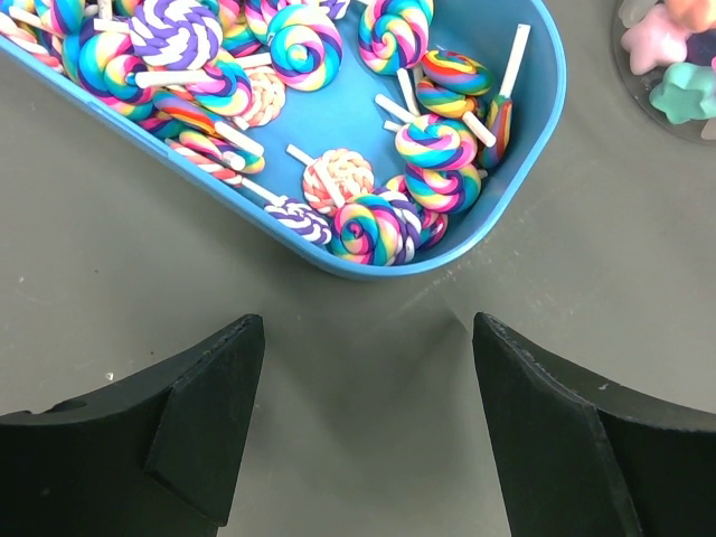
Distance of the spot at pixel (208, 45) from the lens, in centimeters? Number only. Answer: 15.0
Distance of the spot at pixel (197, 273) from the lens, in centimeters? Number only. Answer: 18.2
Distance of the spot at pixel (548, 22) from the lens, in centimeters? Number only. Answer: 15.0
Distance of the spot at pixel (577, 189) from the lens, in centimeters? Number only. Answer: 20.2
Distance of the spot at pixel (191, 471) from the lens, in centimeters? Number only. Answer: 9.1
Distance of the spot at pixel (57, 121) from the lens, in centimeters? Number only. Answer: 18.4
